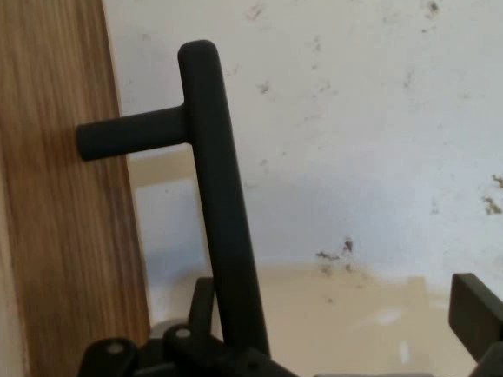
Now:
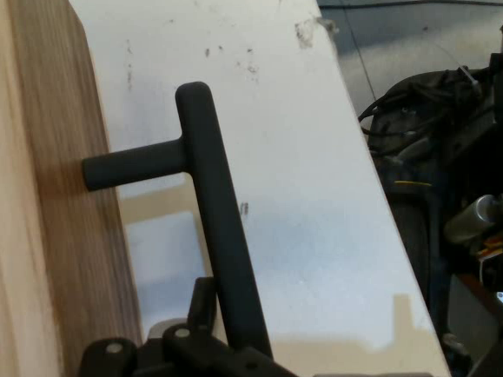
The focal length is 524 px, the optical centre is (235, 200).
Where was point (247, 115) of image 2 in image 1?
out of view
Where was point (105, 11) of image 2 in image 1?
out of view
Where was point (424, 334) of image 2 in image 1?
out of view
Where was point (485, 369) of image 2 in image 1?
on the gripper
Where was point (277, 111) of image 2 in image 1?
out of view
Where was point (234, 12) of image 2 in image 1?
out of view
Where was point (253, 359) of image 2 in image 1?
on the gripper
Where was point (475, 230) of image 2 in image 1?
out of view
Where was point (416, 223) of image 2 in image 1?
out of view
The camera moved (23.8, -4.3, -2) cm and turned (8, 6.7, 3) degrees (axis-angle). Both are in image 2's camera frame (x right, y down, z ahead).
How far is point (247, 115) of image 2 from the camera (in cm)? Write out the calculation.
Same point in image 1: out of view, so can't triangulate
Depth by eye ≈ 27.9 cm
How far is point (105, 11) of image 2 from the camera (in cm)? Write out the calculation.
Same point in image 1: out of view, so can't triangulate
Depth by eye ≈ 29.8 cm
